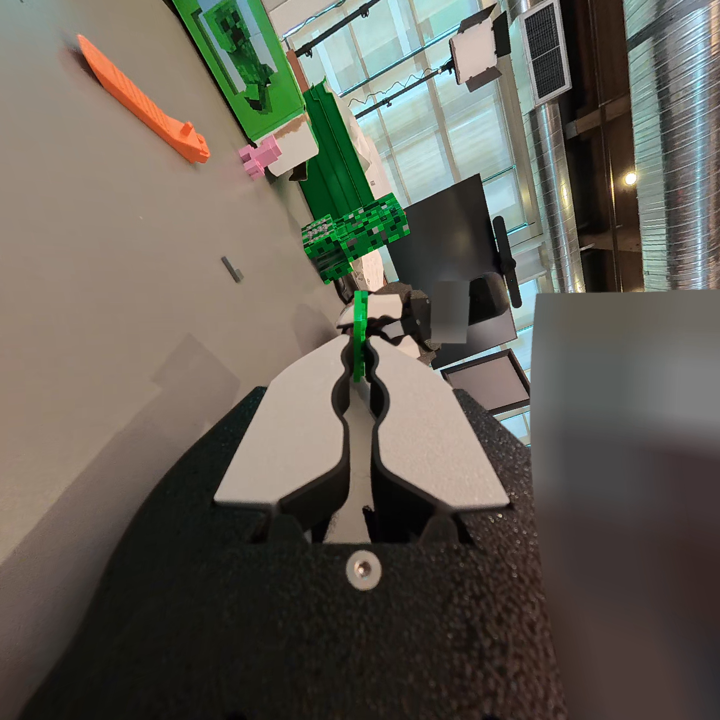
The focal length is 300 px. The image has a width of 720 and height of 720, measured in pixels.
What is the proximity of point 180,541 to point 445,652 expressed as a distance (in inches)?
1.90

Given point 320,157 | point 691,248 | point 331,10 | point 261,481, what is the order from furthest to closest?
point 331,10
point 691,248
point 320,157
point 261,481

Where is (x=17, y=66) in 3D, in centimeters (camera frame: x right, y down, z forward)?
(-11.3, -9.6, 9.9)

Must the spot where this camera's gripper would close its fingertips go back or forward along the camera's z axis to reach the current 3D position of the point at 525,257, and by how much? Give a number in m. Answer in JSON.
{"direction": "forward", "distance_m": 3.854}

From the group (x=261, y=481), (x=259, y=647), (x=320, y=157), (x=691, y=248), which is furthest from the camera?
(x=691, y=248)

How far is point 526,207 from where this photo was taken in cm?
395.4

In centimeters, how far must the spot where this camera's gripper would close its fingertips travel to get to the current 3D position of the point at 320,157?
61.4

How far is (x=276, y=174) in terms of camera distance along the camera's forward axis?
365 millimetres

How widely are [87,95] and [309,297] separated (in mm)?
234

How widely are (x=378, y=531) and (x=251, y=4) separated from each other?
0.48 metres

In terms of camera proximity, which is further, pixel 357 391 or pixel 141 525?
pixel 357 391

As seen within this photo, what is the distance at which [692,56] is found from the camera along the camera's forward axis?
169.9 cm

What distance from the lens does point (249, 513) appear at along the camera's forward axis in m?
0.06

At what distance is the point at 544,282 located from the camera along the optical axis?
4319 millimetres

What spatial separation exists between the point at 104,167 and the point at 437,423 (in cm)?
15.8

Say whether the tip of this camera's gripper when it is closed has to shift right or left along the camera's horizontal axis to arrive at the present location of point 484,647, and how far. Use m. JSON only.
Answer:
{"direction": "right", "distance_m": 0.017}

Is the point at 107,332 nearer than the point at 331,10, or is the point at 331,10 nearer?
the point at 107,332

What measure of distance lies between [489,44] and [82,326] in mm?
2493

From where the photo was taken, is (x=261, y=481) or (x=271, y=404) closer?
(x=261, y=481)

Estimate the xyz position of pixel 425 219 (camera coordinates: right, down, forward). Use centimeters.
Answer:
(60.6, -130.1, 279.7)

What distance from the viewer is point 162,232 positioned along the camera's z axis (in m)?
0.14

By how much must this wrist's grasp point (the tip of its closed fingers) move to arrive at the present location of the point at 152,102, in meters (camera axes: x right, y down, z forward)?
(-0.112, -0.130, 0.019)

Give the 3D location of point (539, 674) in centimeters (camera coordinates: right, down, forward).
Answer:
(2.3, 4.1, 4.0)

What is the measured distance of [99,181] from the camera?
0.11 metres

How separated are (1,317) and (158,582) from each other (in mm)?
70

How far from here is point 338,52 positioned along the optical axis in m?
3.36

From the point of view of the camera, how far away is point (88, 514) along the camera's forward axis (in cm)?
7.1
